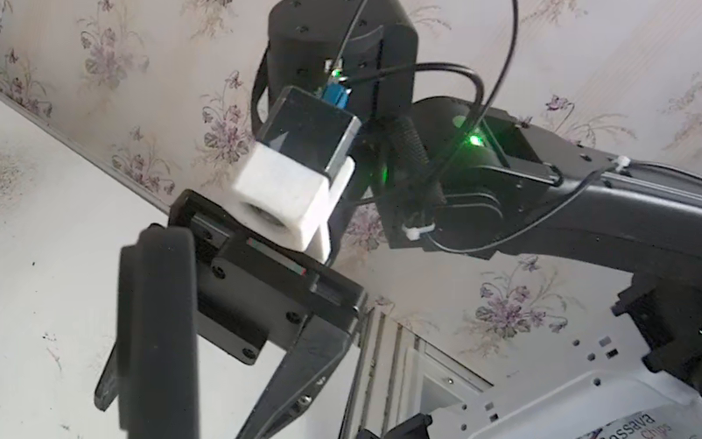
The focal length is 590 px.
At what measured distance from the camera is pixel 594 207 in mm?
388

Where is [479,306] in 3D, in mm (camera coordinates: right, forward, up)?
(163, 931, -115)

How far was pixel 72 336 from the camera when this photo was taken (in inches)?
23.76

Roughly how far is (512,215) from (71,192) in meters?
0.594

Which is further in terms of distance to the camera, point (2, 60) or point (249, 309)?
point (2, 60)

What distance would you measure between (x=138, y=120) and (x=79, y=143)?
0.411 feet

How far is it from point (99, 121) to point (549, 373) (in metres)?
0.681

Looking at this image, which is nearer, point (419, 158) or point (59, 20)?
point (419, 158)

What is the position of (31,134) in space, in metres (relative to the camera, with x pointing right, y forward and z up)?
(-0.458, 0.772, 0.119)

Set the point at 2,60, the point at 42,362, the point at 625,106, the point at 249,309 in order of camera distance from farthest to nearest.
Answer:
1. the point at 2,60
2. the point at 625,106
3. the point at 42,362
4. the point at 249,309

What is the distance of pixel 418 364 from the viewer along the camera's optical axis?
0.926 meters

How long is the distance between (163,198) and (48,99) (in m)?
0.241

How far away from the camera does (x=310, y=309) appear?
27.9cm

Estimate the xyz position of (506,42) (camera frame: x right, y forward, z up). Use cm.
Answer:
(15.9, 76.3, 18.6)

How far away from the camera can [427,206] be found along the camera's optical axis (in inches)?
13.84

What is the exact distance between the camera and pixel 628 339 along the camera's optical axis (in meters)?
0.532

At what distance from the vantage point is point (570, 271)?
0.887 m

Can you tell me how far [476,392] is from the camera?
957 millimetres

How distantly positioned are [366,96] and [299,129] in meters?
0.085

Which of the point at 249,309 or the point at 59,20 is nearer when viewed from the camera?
the point at 249,309

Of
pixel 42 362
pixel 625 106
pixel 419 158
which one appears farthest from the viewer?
pixel 625 106

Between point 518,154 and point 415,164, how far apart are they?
0.226 feet

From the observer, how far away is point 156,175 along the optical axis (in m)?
0.904
